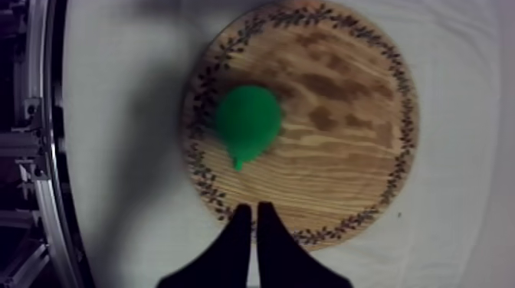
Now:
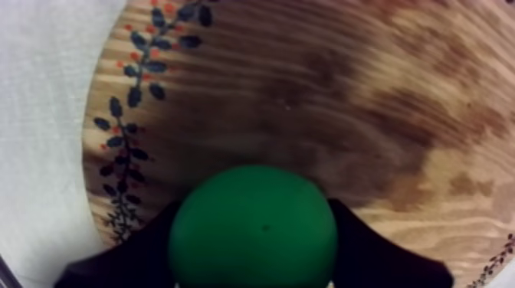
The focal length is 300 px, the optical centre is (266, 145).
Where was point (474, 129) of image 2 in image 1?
[351, 91]
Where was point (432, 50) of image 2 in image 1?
[324, 59]
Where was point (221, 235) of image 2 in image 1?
[255, 102]
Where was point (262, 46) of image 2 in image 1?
[263, 55]
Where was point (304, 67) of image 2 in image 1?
[277, 63]
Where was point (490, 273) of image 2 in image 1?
[393, 185]
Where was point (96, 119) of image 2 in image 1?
[197, 76]
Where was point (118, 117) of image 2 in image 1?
[208, 75]
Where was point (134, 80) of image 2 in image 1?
[217, 61]
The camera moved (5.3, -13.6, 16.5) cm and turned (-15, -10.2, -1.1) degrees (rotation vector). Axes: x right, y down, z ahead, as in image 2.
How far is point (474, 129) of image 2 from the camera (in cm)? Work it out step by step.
Match in image 1: (351, 91)
Lens distortion: too large to triangulate
Depth by eye ≈ 12.6 cm
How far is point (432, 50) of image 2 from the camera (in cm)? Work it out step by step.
Match in image 1: (324, 59)
Lens distortion: too large to triangulate
Depth by eye ≈ 10.8 cm
